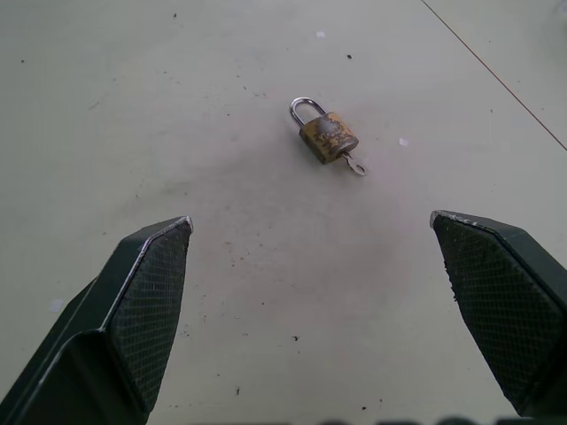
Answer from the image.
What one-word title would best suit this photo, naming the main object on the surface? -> Padlock
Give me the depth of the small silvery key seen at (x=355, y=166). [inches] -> 8
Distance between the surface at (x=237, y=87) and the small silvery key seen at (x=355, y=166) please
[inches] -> 4
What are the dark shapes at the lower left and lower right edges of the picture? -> They are the two black, textured fingers of the gripper.
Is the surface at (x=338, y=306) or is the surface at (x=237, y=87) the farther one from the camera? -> surface at (x=237, y=87)
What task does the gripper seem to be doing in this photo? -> It seems to be reaching down to pick up the object lying on the surface.
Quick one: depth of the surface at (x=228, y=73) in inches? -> 9
